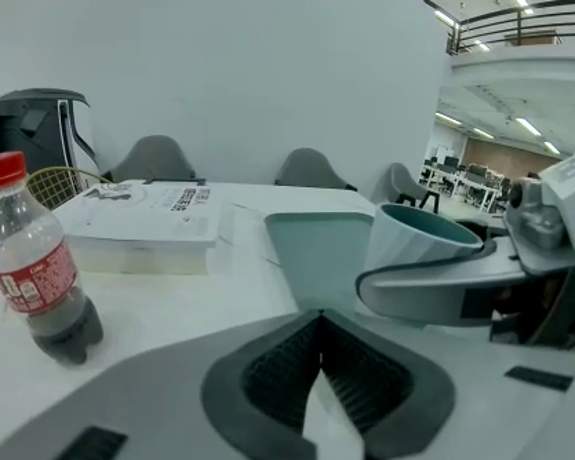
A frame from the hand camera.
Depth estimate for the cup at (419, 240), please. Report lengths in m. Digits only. 0.11
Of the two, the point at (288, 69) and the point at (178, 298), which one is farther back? point at (288, 69)
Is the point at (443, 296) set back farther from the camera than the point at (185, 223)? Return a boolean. false
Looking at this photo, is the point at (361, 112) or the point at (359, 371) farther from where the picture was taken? point at (361, 112)
